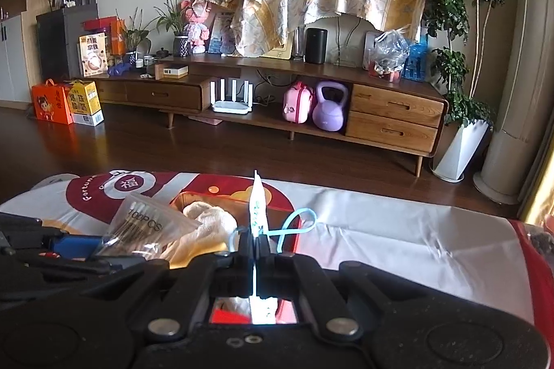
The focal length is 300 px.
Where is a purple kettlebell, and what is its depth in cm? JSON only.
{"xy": [329, 113], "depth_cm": 154.1}
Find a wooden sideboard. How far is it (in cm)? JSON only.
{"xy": [397, 116], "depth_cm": 140.8}
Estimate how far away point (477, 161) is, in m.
1.530
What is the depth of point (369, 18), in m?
1.367
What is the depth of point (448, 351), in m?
0.041
